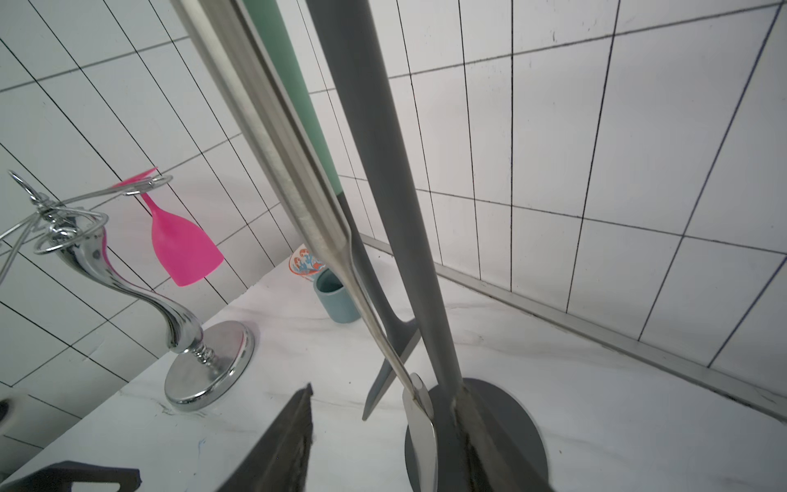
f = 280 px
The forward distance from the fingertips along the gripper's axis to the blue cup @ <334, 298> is 11 in.
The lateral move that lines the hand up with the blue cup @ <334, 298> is 3 in left.
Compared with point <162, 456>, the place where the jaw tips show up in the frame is higher.
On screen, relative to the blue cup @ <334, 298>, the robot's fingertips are lower.
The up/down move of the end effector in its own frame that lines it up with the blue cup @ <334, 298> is 7 in down.
